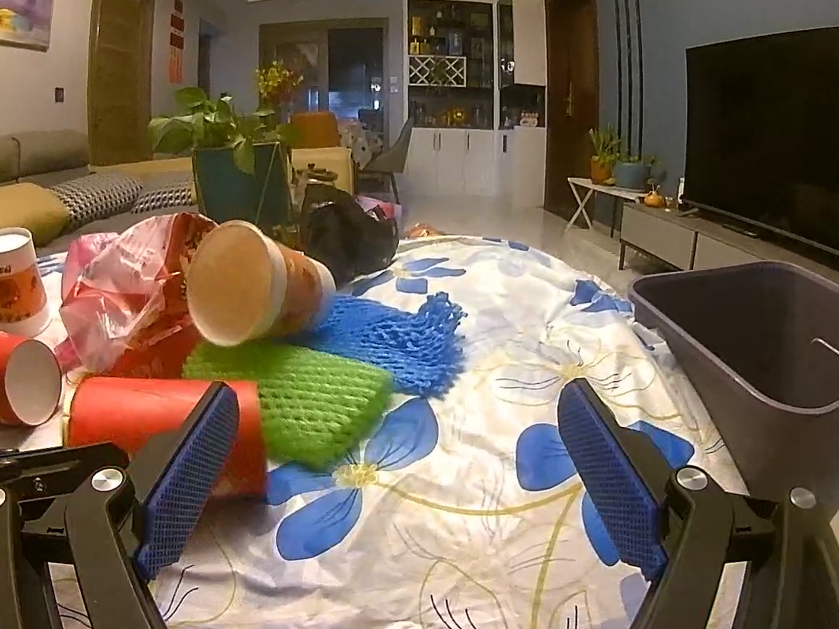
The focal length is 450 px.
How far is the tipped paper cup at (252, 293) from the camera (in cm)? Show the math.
Physical size ≈ 6.8 cm
Edge pixels: (223, 347), (281, 243)
Size in pixels = √((281 − 223)² + (347 − 243)²) = 119 px
Depth = focal length × physical size / size in pixels = 450 × 6.8 / 119 = 25.7 cm
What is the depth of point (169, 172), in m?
2.239
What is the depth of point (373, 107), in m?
4.919
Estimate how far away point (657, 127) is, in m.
2.413
